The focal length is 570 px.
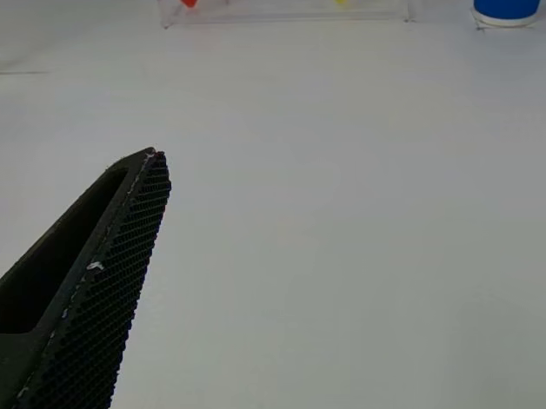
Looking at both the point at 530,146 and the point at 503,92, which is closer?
the point at 530,146

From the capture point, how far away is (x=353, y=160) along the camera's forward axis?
36.4 cm

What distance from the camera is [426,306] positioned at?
0.268m

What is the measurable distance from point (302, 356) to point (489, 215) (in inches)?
5.40

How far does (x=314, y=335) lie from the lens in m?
0.263

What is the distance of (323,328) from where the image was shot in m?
0.266

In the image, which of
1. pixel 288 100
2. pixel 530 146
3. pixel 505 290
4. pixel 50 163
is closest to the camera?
pixel 505 290

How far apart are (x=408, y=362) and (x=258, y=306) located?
3.02 inches

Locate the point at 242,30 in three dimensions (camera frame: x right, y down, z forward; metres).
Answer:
(-0.028, -0.164, 0.534)

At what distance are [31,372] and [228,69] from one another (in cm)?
41.9

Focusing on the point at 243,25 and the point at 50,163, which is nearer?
the point at 50,163

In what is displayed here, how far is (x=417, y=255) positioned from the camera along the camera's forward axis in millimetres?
294

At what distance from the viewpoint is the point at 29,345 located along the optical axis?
0.080 metres

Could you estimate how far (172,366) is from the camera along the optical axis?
0.853 feet

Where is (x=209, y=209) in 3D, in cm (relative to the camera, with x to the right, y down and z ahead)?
(-3.6, 0.3, 34.0)

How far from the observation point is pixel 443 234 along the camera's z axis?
30.4 cm

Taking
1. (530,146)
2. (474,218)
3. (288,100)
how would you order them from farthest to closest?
(288,100), (530,146), (474,218)

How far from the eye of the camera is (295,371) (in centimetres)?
25.0

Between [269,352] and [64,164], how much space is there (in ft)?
0.687

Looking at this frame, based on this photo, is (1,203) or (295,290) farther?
(1,203)

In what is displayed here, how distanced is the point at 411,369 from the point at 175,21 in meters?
0.429

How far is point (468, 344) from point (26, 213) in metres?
0.262

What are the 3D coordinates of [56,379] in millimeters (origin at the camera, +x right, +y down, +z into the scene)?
(-28, 23, 80)
